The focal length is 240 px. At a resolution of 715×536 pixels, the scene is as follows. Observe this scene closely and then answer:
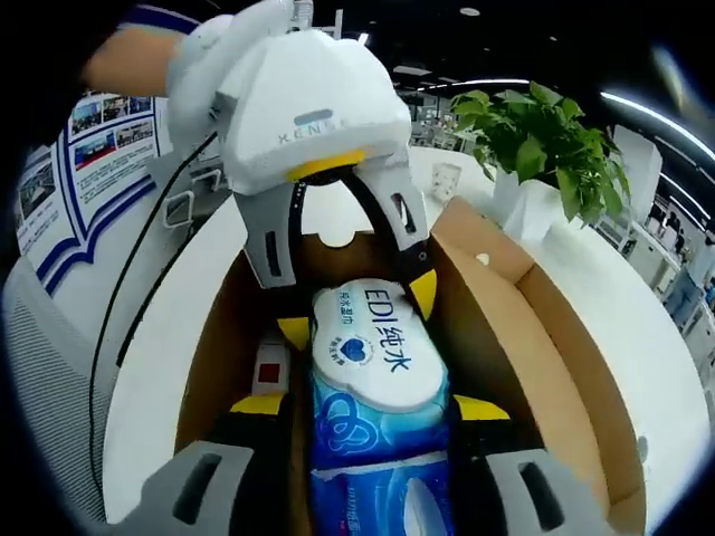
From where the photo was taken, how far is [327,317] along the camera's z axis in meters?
0.151

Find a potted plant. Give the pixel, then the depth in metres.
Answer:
(541,134), 0.240 metres

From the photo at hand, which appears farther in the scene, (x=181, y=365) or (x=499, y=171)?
(x=499, y=171)

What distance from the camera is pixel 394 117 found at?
0.170ft

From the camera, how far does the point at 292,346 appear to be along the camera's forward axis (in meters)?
0.169

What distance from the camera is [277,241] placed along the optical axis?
123 mm

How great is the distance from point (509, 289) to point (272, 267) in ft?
0.749

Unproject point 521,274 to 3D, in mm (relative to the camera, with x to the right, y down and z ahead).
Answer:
(182, -16, 241)

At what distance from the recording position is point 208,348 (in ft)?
0.335

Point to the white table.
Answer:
(659, 336)

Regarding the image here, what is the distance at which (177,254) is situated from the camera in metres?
1.531

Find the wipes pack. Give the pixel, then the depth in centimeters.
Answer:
(363, 357), 12.5 centimeters

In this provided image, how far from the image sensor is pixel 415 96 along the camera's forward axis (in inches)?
173.26

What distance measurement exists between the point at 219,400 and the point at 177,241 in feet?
7.123

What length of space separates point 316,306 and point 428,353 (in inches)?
3.18

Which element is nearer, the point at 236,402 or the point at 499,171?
the point at 236,402

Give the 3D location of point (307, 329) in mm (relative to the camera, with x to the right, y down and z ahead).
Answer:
(-40, 28, 149)

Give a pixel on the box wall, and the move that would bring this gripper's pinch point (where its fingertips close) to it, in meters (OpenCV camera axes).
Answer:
(559, 345), offset (0.184, 0.005, 0.052)

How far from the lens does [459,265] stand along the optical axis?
159 millimetres

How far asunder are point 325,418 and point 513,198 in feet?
1.495
